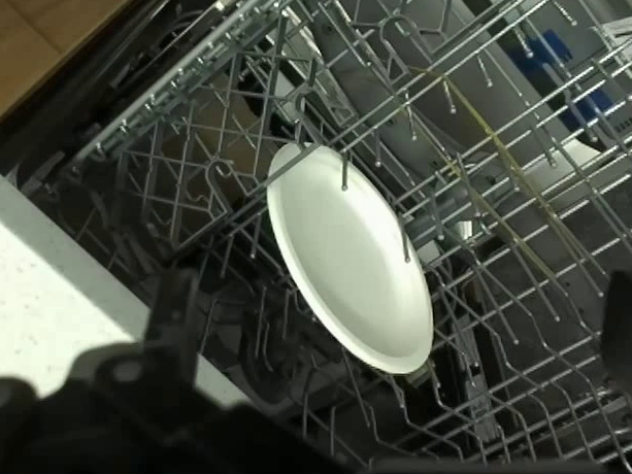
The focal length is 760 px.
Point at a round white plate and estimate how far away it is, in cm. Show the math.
Location: (362, 285)
Endpoints: (299, 161), (410, 371)
Apparent size = √((410 - 299)² + (371 - 161)²) = 238 px
True size ≈ 16.1 cm
Depth = focal length × true size / apparent size = 760 × 16.1 / 238 = 51.4 cm
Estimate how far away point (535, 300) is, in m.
0.681
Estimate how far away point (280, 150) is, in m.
0.526
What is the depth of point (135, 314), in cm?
37.6
